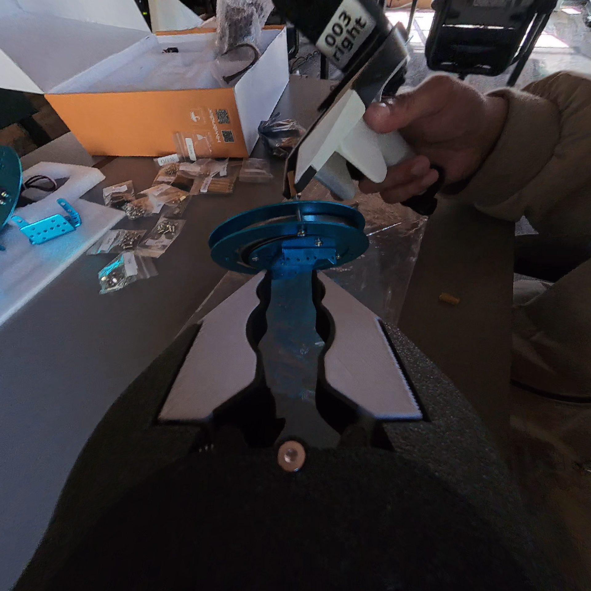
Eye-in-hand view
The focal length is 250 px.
Tell me the distance between the point at <23, 68> and the point at <590, 110>. In mm, please. -> Roughly 718 millimeters.
More than 300 millimeters between the camera and the point at <22, 524>? -> No
Guess how far the point at <171, 329> is from the lens. In mm, please. -> It's 230 millimeters away.
From where this photo was taken, how far away is the point at <191, 265>? In mm, please. -> The point at <191, 265> sits about 271 millimeters away.
Work out which of the point at <23, 68> and the point at <590, 110> is closer to the camera. -> The point at <590, 110> sits closer.
Checking: how far is the point at <191, 265> from the point at <274, 360>? In mm, please. -> It comes to 145 millimeters.
The point at <458, 325>: more than 300 millimeters from the lens or not? -> No
